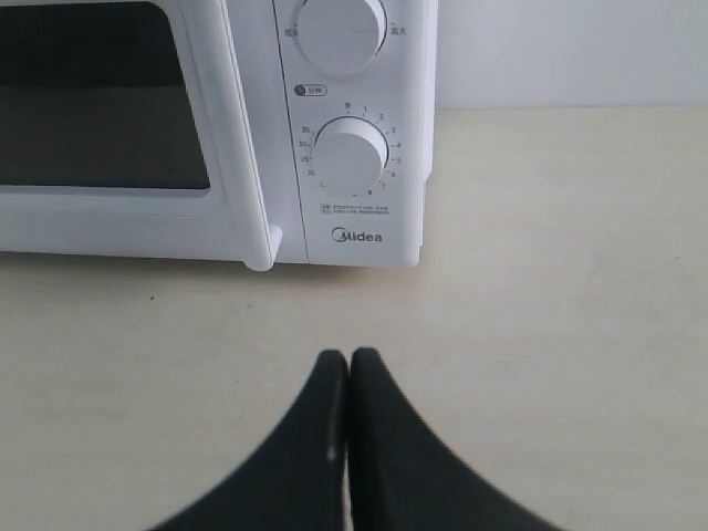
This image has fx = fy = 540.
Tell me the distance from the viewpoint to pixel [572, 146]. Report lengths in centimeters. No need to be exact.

roughly 56 centimeters

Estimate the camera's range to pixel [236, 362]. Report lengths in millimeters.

roughly 355 millimeters

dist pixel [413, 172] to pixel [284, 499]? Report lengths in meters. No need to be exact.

roughly 0.29 meters

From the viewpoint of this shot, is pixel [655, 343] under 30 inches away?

yep

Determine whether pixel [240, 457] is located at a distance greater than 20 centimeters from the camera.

yep

